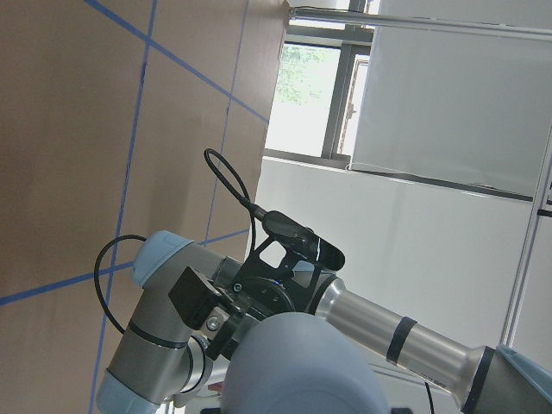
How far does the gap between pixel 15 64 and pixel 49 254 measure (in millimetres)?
253

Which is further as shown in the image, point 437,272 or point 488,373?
point 437,272

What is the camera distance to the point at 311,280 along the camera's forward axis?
1.367 feet

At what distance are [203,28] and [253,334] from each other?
0.780 meters

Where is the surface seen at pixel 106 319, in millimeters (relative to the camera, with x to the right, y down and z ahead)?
(-304, 199, 719)

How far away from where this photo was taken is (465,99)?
2011mm

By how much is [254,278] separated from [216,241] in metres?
0.800

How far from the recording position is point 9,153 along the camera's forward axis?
463mm

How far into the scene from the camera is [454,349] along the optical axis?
49.3 cm

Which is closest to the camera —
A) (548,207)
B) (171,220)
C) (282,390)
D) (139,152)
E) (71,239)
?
(282,390)

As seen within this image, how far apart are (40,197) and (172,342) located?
265 mm

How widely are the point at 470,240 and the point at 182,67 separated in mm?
1829

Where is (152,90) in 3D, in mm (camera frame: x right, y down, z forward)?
(-219, -210, 709)

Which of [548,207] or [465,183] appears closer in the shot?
[548,207]

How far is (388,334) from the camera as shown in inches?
19.93

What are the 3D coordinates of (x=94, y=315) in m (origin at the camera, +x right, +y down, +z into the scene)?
(-0.310, 0.182, 0.683)

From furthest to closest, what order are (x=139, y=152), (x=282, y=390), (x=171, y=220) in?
(x=171, y=220) → (x=139, y=152) → (x=282, y=390)

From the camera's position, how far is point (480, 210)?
2071 mm

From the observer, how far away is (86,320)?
665 mm

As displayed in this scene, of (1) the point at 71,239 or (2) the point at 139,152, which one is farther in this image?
(2) the point at 139,152

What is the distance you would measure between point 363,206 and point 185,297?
6.561ft

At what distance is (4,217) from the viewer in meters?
0.475

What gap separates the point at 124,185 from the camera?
0.689 meters
